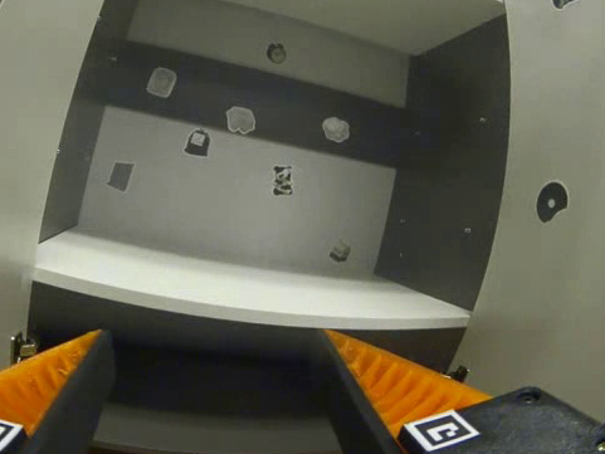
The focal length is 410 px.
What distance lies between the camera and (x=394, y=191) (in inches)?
26.84

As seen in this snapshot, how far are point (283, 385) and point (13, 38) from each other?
0.606m

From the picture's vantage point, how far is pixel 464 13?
1.509 feet

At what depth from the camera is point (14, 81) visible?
157 mm

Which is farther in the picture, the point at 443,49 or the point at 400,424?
the point at 443,49

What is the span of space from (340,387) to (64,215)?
0.440 meters

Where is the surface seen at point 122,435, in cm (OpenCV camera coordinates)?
(-17.3, 27.6, 35.8)

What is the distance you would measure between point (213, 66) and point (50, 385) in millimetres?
559

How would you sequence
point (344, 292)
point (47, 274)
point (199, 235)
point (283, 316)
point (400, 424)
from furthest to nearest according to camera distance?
point (199, 235) → point (344, 292) → point (283, 316) → point (47, 274) → point (400, 424)

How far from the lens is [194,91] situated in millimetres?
544

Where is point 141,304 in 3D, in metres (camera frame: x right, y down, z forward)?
(-0.129, 0.079, 0.313)

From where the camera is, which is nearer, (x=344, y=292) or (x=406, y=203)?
(x=344, y=292)

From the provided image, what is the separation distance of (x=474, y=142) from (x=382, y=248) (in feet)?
0.884

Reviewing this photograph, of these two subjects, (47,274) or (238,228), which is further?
(238,228)

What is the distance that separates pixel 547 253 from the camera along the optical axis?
0.352 meters

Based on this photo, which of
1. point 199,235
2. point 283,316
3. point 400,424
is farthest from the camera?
point 199,235

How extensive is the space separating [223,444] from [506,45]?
2.106ft

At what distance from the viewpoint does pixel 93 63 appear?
0.356 meters

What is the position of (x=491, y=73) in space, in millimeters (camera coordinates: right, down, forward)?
(264, -210, 461)

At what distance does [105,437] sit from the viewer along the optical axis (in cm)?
34.4

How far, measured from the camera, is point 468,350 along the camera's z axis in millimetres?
428

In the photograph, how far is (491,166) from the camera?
45.7 cm

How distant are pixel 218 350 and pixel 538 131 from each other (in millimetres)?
570
